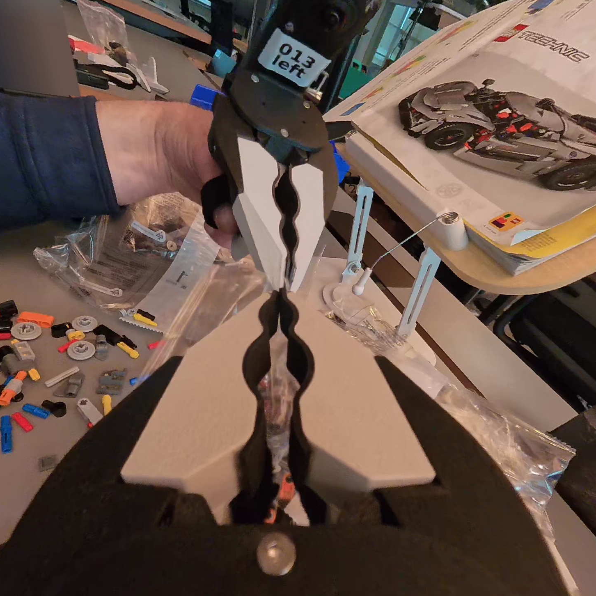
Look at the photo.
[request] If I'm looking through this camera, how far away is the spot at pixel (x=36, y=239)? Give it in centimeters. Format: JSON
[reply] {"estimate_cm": 32.6}
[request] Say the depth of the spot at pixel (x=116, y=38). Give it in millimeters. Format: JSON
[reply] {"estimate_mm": 851}
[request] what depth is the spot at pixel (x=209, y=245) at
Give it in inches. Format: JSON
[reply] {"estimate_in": 15.5}
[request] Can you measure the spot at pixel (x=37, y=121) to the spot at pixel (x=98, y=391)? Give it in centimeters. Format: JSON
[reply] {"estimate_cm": 19.8}
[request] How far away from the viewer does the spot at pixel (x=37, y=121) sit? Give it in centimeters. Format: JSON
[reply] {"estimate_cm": 23.7}
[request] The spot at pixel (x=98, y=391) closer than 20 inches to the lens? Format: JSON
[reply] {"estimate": true}
